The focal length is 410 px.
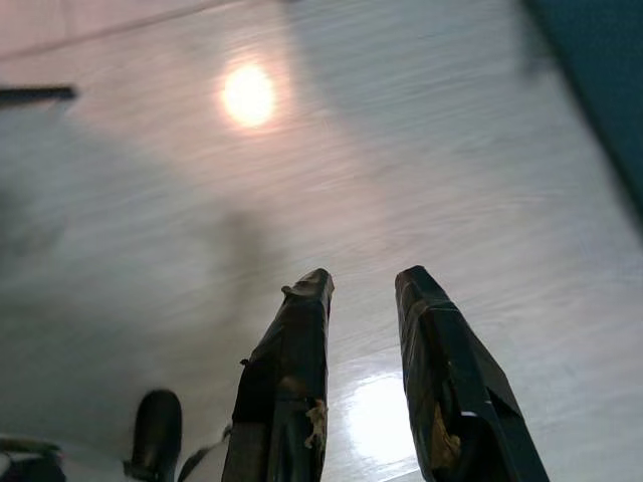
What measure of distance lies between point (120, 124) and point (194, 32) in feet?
0.767

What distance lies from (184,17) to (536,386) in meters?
0.919

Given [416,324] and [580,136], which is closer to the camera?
[416,324]

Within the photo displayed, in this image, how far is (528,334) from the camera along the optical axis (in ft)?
2.105

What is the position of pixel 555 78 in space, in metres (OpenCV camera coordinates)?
(0.478, -0.323, 0.828)

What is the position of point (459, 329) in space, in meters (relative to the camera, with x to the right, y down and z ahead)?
(0.025, 0.017, 0.073)

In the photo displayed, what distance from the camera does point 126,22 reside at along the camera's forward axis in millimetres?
815

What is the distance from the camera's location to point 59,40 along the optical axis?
80.9 centimetres

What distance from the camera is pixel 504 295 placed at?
2.184 ft

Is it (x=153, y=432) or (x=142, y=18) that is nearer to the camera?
(x=153, y=432)

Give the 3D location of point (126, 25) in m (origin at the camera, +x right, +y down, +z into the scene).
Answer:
(-0.389, -0.423, 0.813)

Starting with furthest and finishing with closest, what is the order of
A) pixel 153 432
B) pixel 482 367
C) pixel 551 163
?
1. pixel 551 163
2. pixel 153 432
3. pixel 482 367

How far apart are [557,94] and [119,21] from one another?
0.898 m

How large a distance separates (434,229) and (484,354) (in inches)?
25.47

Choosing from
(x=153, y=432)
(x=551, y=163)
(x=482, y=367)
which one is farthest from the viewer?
(x=551, y=163)

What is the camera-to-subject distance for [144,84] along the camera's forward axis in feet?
2.576

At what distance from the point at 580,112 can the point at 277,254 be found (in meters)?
0.666

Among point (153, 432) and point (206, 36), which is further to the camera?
point (206, 36)

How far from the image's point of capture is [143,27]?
810 mm

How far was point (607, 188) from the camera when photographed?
0.789 m

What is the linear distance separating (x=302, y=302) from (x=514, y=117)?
866mm

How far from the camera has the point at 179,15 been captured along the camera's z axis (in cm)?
81.9

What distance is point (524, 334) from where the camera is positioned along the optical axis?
64.1 centimetres
